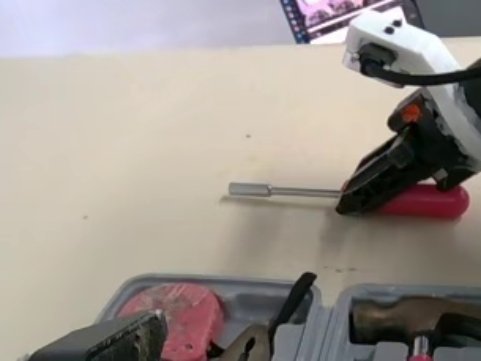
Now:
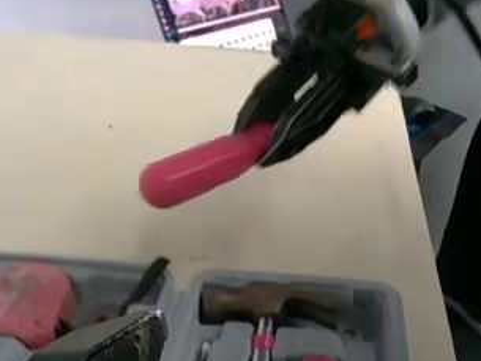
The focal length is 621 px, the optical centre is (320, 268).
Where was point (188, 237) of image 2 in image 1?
[336, 249]
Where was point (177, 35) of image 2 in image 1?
[308, 35]
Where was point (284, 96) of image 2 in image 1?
moved
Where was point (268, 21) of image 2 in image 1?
[399, 9]
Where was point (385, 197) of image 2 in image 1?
out of view
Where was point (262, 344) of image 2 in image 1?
out of view
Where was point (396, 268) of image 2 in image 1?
out of view
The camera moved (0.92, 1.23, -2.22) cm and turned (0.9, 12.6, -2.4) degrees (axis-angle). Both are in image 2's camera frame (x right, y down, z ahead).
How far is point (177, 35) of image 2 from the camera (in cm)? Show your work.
Match in image 1: (308, 35)
Lens distortion: small
Without the rotation = (308, 35) rotated by (-0.9, -12.6, 2.4) degrees = (179, 37)
Disparity in x = 179 − 177 = 2 px, too small to triangulate
Depth ≈ 94.5 cm
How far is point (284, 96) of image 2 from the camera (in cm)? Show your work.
Match in image 1: it moved, so can't triangulate
Depth ≈ 33.1 cm
